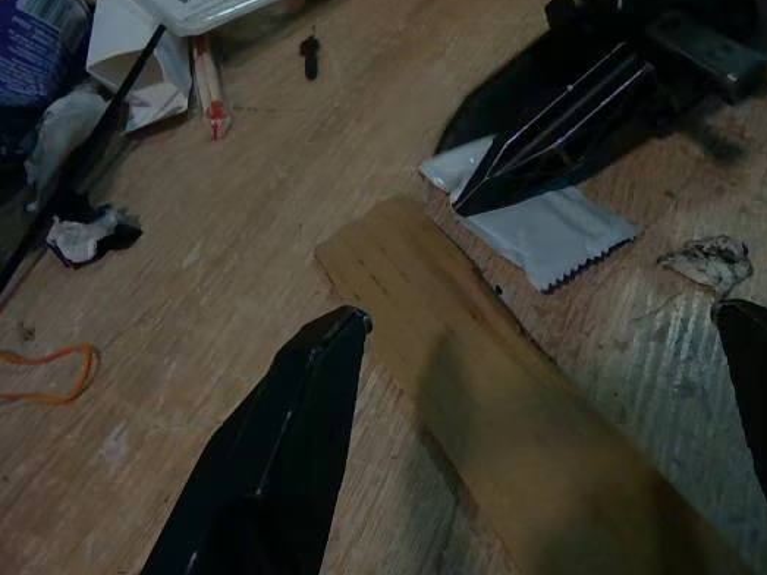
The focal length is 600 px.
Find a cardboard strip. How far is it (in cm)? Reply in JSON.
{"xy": [484, 371], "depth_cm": 16.9}
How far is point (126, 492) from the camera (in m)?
0.163
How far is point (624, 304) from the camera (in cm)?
18.1
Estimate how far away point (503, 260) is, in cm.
19.6
